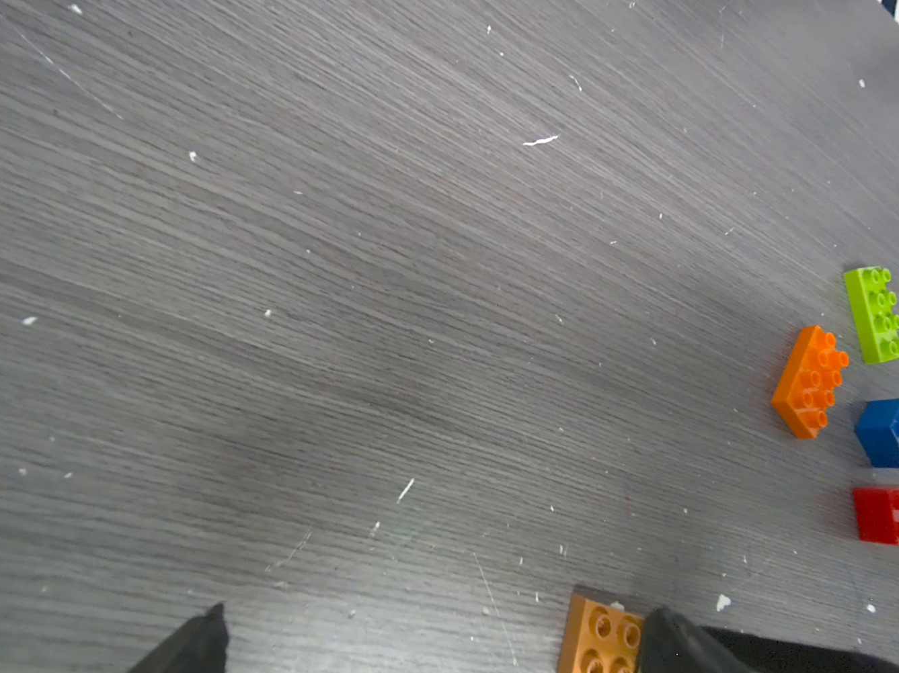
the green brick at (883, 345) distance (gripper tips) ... 39.7 cm.
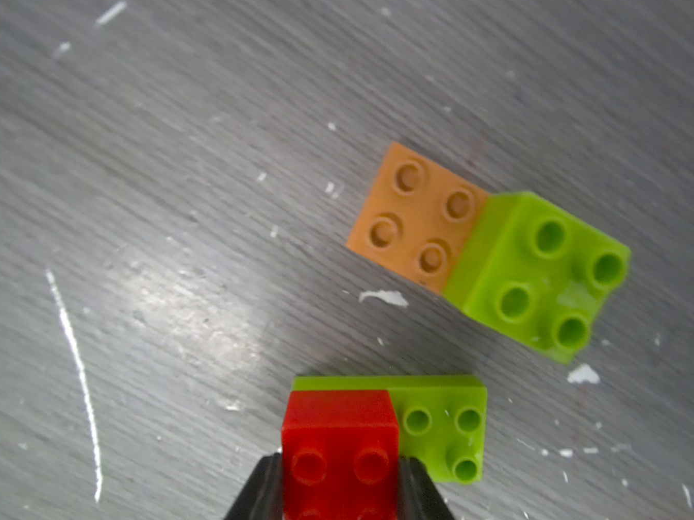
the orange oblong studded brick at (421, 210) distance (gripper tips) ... 7.0 cm.
